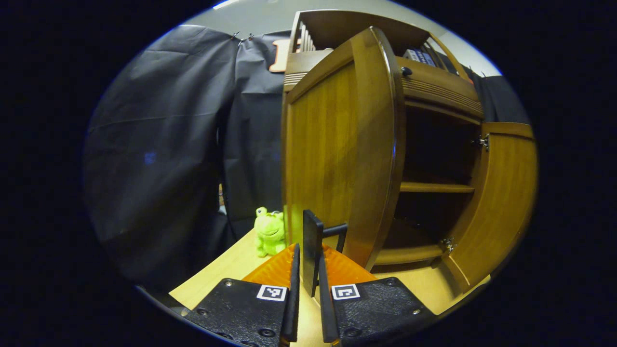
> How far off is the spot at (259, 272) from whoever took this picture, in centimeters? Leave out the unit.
7.6
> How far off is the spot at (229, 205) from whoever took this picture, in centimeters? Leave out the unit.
61.1
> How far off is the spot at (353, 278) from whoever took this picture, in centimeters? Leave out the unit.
7.0
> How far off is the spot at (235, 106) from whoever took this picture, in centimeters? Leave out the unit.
55.0
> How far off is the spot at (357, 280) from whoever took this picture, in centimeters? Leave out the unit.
6.7
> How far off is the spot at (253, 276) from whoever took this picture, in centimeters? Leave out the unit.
7.0
